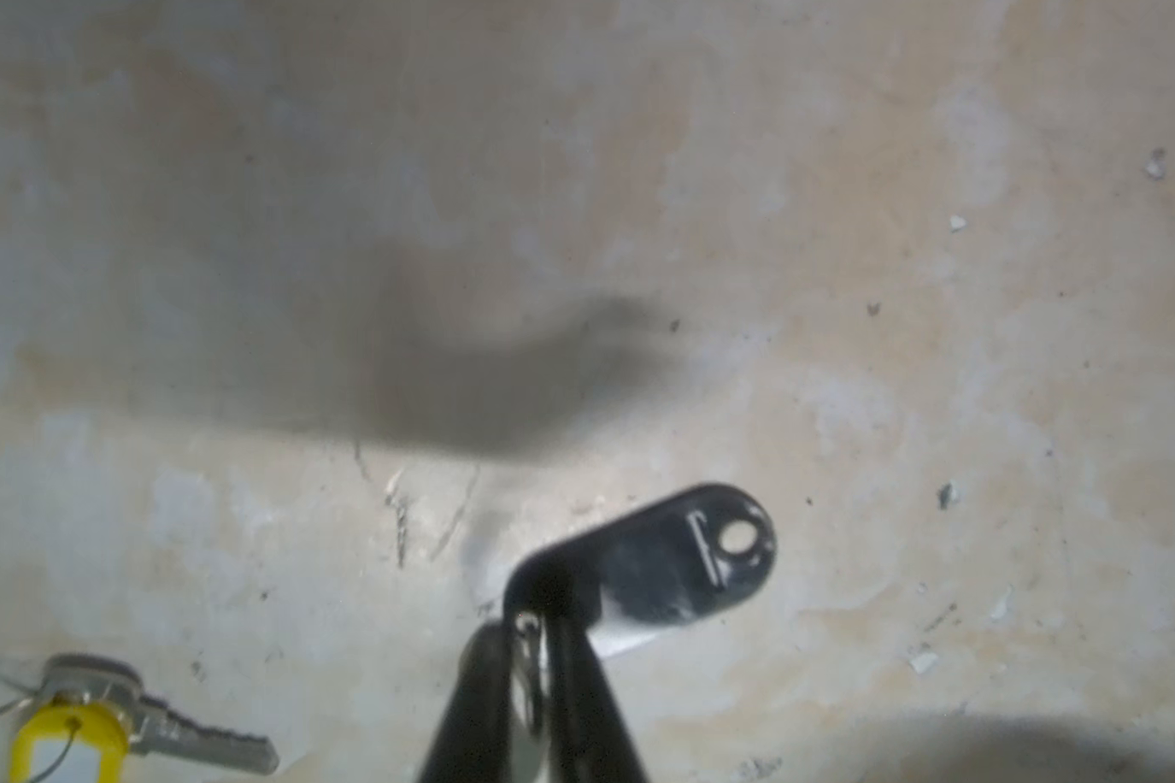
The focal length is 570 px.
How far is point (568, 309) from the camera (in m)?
0.117
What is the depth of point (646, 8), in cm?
10.5
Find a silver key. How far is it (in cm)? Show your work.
Location: (79, 678)
Edge pixels: (46, 665), (252, 772)
Size in the image = √((252 - 46)² + (772 - 665)²) = 232 px
Actual size ≈ 5.0 cm
Depth = focal length × actual size / size in the image = 570 × 5.0 / 232 = 12.3 cm
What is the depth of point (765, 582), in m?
0.137
